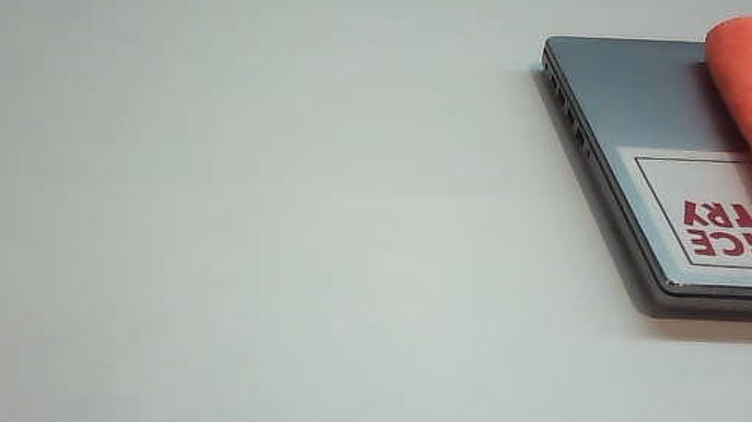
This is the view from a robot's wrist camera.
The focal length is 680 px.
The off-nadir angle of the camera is 51°.
